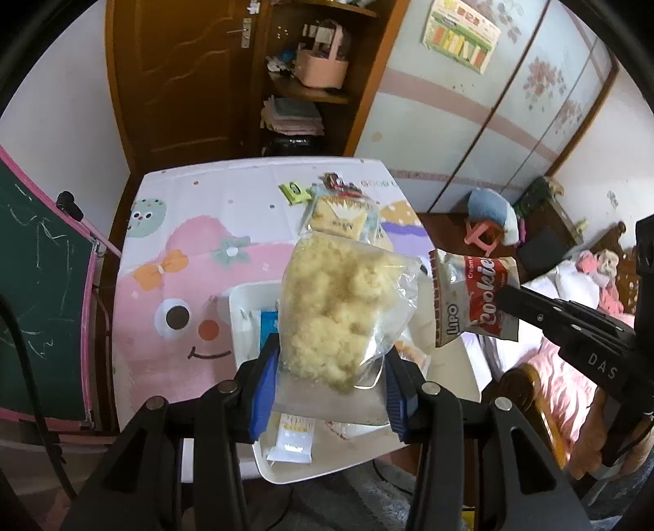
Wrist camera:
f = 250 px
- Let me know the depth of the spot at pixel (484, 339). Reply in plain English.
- From the lens, the spot at pixel (484, 339) is about 0.640 m away.
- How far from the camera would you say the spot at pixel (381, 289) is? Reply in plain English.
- The estimated depth of the spot at pixel (381, 289) from the camera is 0.098 m.
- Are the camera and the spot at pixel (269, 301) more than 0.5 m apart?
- no
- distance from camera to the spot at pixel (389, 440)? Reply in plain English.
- The camera depth at the spot at pixel (389, 440) is 0.280 m.
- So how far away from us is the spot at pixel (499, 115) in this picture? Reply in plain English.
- From the viewpoint of this photo, the spot at pixel (499, 115) is 0.941 m away.
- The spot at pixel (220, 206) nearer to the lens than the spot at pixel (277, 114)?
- yes
